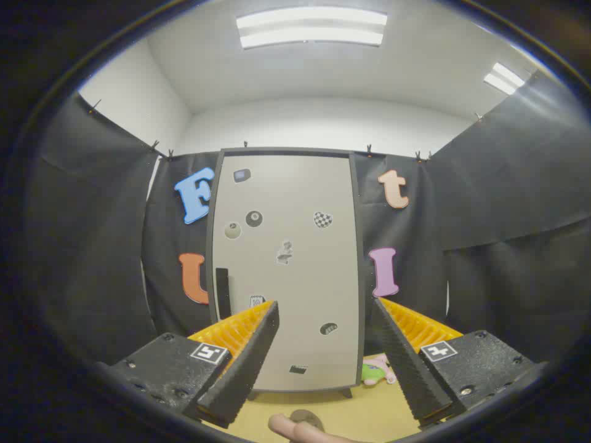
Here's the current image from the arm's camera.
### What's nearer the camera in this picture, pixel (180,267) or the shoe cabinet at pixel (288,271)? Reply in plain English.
Of pixel (180,267) and the shoe cabinet at pixel (288,271), the lower depth value goes to the shoe cabinet at pixel (288,271).

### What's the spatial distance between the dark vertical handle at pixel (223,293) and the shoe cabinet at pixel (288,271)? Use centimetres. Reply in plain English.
A string stretched from the dark vertical handle at pixel (223,293) to the shoe cabinet at pixel (288,271) would measure 16.6 cm.

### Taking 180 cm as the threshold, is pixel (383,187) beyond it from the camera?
no

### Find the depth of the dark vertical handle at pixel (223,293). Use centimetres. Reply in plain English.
The dark vertical handle at pixel (223,293) appears at a camera distance of 41.4 cm.

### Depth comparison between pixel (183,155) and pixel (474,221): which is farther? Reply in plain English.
Of the pair pixel (183,155) and pixel (474,221), the one farther out is pixel (183,155).

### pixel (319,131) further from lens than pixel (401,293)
yes

